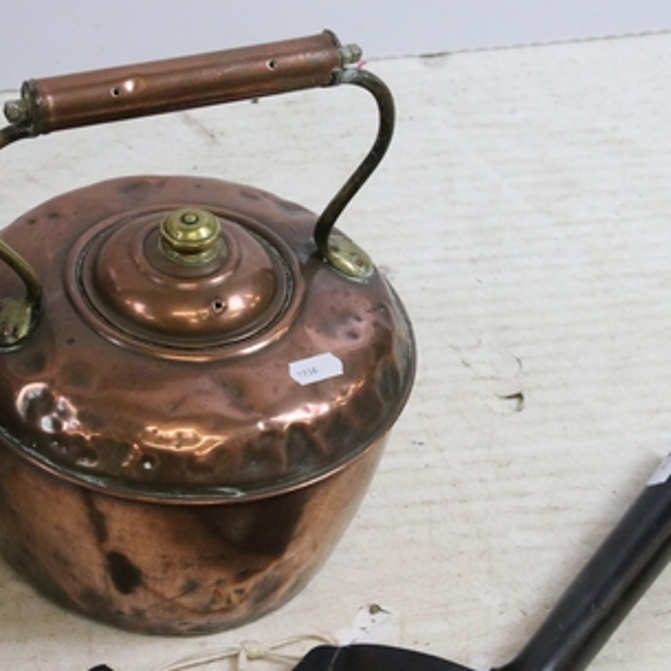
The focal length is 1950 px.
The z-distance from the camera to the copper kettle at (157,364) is 0.863 m.
